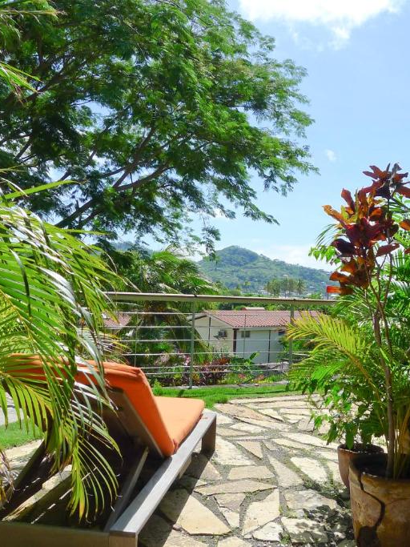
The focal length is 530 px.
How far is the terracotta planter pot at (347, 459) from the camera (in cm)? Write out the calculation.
Endpoints: (347, 447), (348, 490)
Actual size ≈ 23.4 cm
Size in the image = √((348 − 347)² + (490 − 447)²) = 43 px
Distance = focal length × actual size / size in the image = 530 × 23.4 / 43 = 288.4 cm
